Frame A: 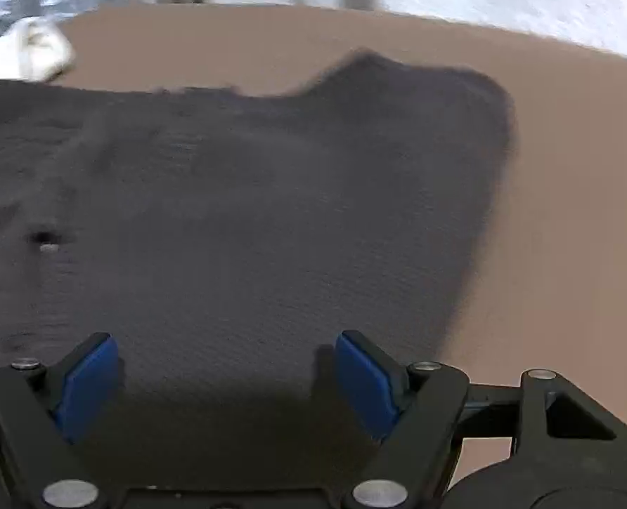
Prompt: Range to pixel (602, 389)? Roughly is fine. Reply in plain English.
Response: It's about 23cm away.

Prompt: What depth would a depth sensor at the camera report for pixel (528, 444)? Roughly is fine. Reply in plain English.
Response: I'd say 7cm.

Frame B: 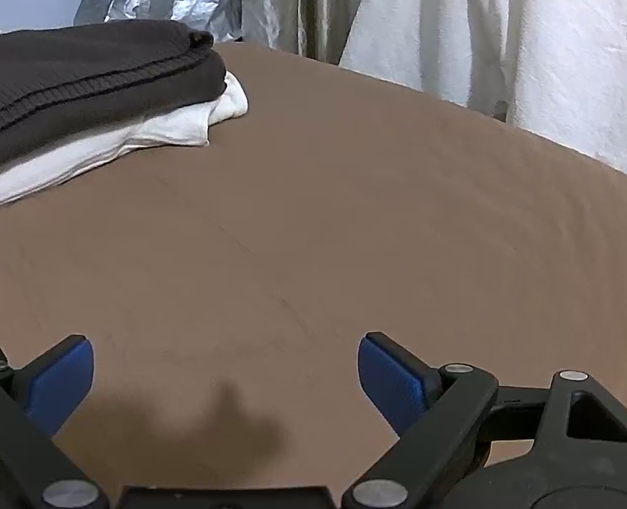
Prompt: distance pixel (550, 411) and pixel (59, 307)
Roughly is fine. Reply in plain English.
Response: Best guess: 34cm.

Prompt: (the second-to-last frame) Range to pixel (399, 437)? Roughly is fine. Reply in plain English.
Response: Depth: 7cm.

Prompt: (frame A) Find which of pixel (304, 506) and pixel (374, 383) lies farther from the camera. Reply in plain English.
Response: Probably pixel (374, 383).

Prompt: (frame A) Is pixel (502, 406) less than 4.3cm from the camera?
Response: no

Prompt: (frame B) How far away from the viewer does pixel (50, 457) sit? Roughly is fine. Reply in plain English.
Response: Close to 6cm.

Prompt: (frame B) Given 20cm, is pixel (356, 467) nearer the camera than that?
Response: no

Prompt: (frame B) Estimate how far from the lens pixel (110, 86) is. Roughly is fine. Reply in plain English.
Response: About 45cm.

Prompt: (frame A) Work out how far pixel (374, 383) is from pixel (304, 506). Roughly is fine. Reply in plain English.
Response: They're about 5cm apart.

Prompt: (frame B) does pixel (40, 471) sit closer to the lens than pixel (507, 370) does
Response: yes

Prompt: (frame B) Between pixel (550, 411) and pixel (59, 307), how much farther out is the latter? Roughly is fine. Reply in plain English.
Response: Around 26cm deeper.

